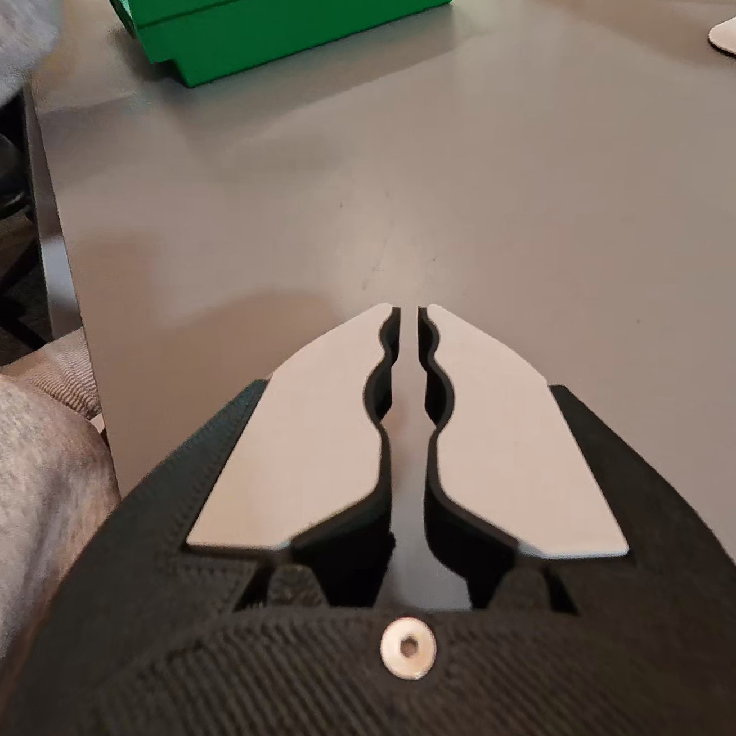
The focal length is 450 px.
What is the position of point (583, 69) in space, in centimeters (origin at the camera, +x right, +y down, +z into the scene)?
(16.6, -23.0, 31.6)

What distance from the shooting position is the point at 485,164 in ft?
0.895

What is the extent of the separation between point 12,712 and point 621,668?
2.60 inches

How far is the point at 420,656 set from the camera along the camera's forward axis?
0.055 m

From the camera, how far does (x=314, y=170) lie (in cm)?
29.3

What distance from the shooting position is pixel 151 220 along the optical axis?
28.6cm

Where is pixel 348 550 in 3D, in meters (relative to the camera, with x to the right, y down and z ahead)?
(-0.002, 0.028, 0.074)

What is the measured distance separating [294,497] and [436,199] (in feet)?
0.754

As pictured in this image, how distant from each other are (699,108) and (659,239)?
13.9 centimetres

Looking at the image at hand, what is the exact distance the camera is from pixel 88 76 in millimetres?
406

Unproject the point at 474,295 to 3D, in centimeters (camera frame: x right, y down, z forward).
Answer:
(5.4, -3.8, 22.1)

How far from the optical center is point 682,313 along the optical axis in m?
0.197

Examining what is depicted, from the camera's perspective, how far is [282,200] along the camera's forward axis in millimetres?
280

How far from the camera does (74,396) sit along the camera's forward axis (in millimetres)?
317

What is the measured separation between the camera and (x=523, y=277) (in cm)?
22.3
